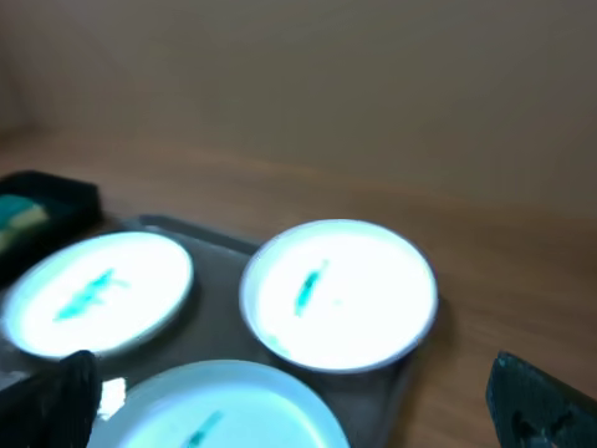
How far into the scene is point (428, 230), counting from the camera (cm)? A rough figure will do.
52 cm.
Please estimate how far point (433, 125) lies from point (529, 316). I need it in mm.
278 mm.
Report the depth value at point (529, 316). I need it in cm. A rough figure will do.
40 cm.
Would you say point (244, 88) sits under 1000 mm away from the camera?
Yes.
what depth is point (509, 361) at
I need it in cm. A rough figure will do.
9 cm.
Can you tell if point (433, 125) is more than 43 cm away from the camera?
Yes.
